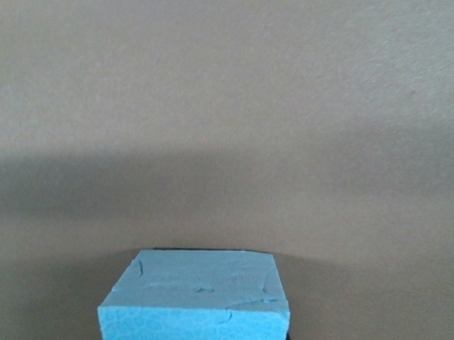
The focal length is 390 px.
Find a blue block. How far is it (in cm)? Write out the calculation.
Location: (194, 322)
Edge pixels: (102, 338), (285, 338)
Size in pixels = 285 - 102 = 183 px
Actual size: about 5.8 cm
Distance from the camera = focal length * actual size / size in pixels = 390 * 5.8 / 183 = 12.4 cm
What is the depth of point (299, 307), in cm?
17.4
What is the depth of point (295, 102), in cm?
16.1
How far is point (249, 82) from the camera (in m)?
0.161
